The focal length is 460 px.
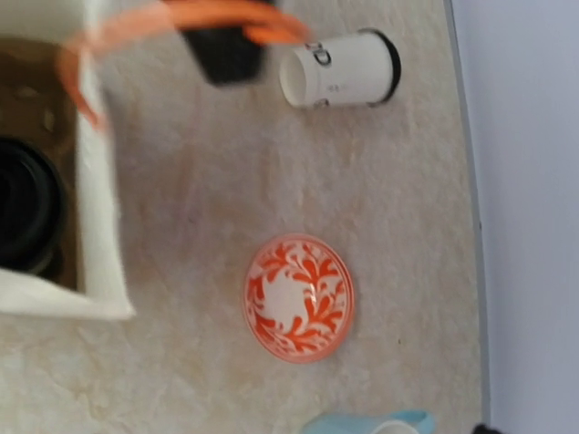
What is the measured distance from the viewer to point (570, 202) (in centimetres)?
54.6

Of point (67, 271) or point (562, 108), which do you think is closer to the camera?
point (67, 271)

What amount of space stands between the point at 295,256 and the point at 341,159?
150mm

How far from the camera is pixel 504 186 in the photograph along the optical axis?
0.639m

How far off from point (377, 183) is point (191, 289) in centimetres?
26.4

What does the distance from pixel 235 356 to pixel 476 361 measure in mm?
346

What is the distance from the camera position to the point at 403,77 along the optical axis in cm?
62.7

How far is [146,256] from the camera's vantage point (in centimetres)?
41.0

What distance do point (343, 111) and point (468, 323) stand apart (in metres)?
0.323

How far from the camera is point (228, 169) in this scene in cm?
46.8

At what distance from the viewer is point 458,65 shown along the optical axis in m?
0.707

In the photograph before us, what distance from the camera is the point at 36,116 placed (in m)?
0.375

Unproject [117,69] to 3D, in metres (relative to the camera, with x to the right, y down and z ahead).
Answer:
(-0.169, -0.145, 0.429)

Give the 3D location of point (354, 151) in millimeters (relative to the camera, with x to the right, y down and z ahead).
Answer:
(78, -78, 553)

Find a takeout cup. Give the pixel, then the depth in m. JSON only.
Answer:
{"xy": [339, 67], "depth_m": 0.473}

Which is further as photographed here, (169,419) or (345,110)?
(345,110)

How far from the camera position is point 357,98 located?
1.673ft

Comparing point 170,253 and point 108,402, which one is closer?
point 108,402
